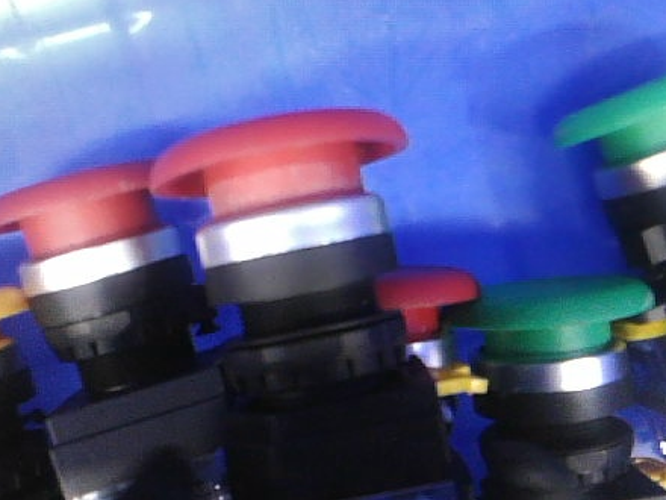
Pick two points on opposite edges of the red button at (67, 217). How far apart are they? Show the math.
Physical span ≈ 1.2 cm
Opposite edges: (57, 178), (75, 249)
Span in the image = √((75 - 57)² + (249 - 178)²) = 73 px
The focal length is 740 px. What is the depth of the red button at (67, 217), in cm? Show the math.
Distance from the camera = focal length × physical span / span in the image = 740 × 1.2 / 73 = 12.2 cm
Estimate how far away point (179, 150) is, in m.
0.101
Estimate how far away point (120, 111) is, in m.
0.149
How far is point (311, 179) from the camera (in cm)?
10.0
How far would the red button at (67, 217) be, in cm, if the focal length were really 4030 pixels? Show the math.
Distance from the camera = focal length × physical span / span in the image = 4030 × 1.2 / 73 = 66.2 cm
